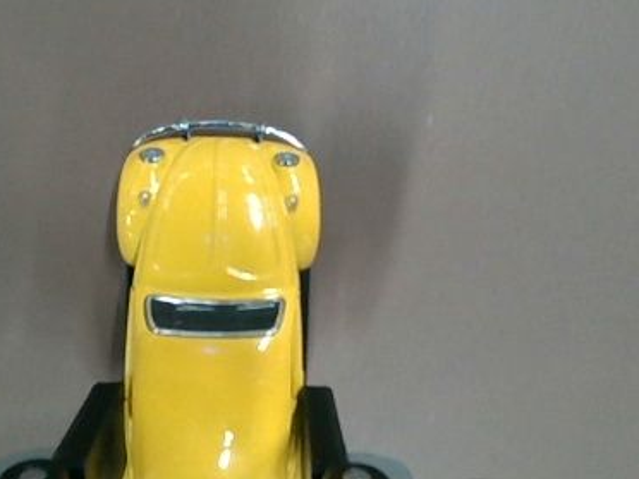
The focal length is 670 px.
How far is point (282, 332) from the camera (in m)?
0.143
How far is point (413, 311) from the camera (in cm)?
17.7
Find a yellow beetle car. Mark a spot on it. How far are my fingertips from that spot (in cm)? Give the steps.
Where the fingertips would meet: pixel (216, 423), depth ≈ 16.4 cm
Yellow beetle car: pixel (219, 196), depth ≈ 14.7 cm
Ahead = object depth − fingertip depth = 14.7 − 16.4 = -1.7 cm
Right of the fingertips ≈ 0.2 cm
Down from the fingertips ≈ -5.6 cm
Total distance = √(ahead² + right² + down²) = √((-1.7)² + 0.2² + (-5.6)²) = 5.9 cm
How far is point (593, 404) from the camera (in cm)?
18.1
